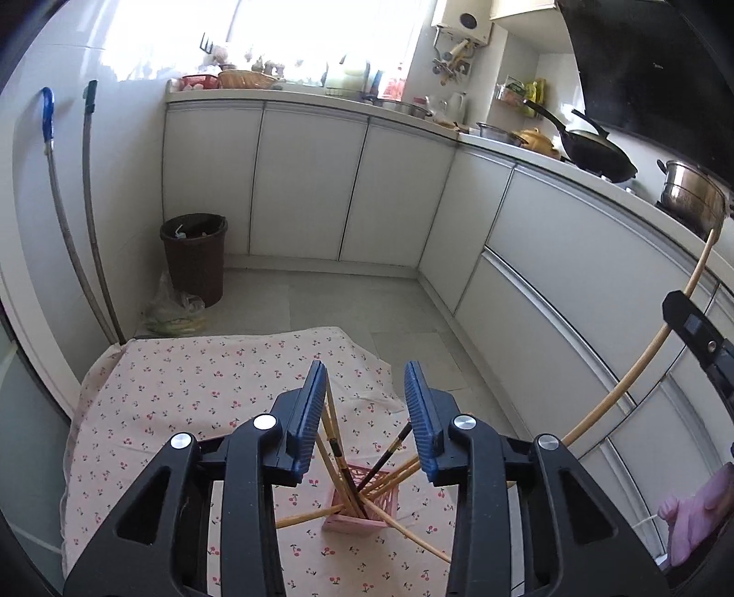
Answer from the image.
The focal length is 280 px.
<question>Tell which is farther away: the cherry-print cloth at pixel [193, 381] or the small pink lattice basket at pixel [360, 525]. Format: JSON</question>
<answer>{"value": "cherry-print cloth"}</answer>
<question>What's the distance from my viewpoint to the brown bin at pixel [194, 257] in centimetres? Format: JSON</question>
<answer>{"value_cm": 78.5}</answer>
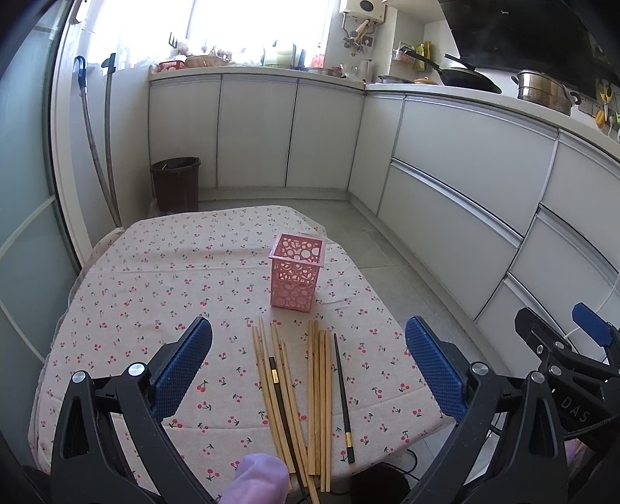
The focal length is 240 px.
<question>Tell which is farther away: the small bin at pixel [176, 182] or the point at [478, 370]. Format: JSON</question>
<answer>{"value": "small bin at pixel [176, 182]"}</answer>
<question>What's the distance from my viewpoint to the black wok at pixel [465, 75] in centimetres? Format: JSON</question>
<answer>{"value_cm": 65.8}</answer>
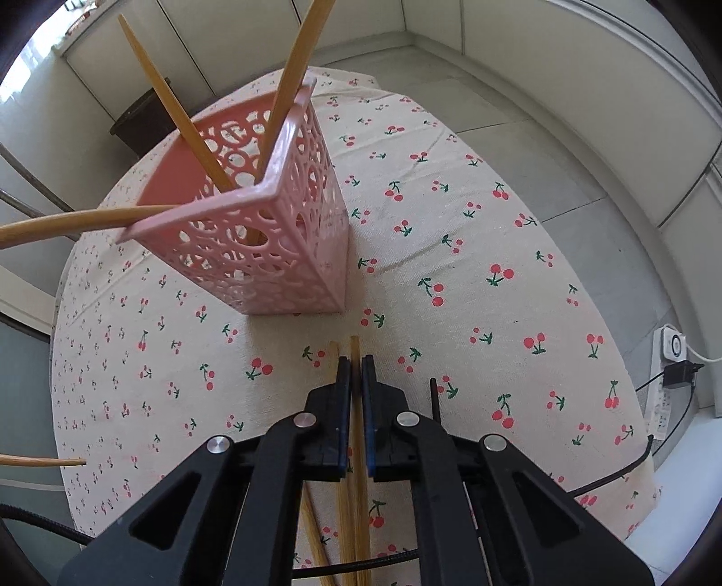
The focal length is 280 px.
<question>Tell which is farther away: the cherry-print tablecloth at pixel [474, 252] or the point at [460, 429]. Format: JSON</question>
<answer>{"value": "cherry-print tablecloth at pixel [474, 252]"}</answer>
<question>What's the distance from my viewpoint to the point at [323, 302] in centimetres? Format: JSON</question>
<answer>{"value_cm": 14.1}</answer>
